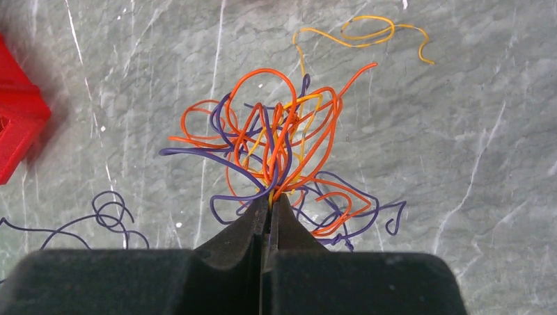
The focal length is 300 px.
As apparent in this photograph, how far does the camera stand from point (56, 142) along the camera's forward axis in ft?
1.244

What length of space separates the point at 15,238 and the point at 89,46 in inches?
12.21

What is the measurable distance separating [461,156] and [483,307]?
118 millimetres

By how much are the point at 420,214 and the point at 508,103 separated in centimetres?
9.9

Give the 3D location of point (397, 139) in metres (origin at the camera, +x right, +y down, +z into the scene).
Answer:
(0.093, -0.014, 0.234)

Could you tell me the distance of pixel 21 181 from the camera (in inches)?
16.35

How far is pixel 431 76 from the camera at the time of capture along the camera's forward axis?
220mm

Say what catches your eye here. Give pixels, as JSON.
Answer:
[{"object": "loose yellow cable", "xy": [363, 35]}]

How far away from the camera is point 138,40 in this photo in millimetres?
312

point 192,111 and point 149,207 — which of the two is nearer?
point 192,111

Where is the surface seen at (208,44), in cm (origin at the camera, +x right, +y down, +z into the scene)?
(-6.5, -10.5, 28.4)

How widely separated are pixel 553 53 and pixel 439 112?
7.5 centimetres

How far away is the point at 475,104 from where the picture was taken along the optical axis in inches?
8.34

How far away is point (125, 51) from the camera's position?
321 millimetres

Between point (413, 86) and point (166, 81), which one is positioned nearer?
point (413, 86)

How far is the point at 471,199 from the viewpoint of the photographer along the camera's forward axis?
0.722 ft

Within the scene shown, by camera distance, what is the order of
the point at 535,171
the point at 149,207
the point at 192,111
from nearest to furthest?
the point at 535,171 < the point at 192,111 < the point at 149,207

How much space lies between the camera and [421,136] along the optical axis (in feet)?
0.746
